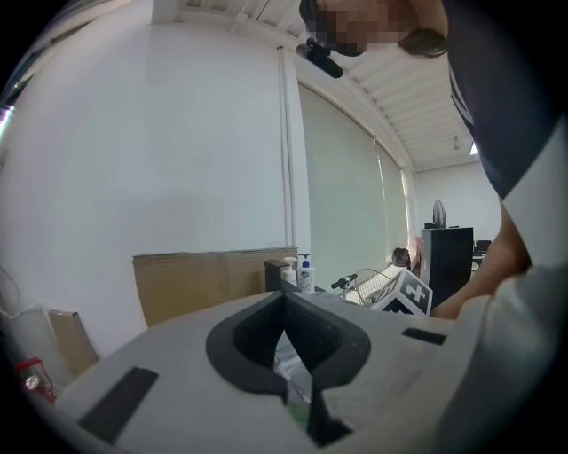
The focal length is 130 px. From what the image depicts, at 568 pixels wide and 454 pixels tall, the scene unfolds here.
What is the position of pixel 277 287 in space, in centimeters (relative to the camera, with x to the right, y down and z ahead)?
(-1.8, 18.7, 38.6)

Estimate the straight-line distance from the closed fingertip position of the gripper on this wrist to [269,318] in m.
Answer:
0.033

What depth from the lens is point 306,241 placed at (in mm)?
617

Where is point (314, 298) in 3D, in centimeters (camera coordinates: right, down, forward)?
(2.4, 5.6, 9.5)

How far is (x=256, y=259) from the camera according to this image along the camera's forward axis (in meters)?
0.481

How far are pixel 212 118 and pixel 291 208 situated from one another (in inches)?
20.80

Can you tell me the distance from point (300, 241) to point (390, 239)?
2147 mm

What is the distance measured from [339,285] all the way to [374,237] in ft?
4.036

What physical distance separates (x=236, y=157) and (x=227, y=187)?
136 mm

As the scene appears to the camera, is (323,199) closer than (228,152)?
No

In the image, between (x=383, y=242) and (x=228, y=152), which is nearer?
(x=228, y=152)

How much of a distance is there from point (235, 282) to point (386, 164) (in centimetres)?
292.1

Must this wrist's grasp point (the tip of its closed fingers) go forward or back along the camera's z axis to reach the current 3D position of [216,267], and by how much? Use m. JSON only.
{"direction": "forward", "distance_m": 0.301}

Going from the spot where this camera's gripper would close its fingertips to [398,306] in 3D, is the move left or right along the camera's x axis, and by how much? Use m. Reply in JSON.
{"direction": "right", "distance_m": 0.139}

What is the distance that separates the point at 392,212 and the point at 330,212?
176.9cm

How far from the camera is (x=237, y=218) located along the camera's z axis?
482mm

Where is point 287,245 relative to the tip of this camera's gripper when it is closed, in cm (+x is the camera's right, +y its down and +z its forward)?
(0.9, 3.0, 47.6)

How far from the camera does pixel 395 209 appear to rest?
6.798ft

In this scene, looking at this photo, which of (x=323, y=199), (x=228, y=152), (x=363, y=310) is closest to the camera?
(x=363, y=310)

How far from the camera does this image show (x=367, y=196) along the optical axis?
1459mm

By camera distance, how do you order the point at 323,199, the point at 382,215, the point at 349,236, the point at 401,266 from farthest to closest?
the point at 401,266, the point at 382,215, the point at 349,236, the point at 323,199

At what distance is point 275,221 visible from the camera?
567 mm

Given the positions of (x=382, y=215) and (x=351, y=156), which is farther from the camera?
(x=382, y=215)

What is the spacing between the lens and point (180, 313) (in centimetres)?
33.3

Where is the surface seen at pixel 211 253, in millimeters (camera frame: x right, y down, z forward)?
(-240, 90, 414)

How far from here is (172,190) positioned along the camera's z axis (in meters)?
0.367

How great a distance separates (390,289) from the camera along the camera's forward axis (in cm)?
14.8
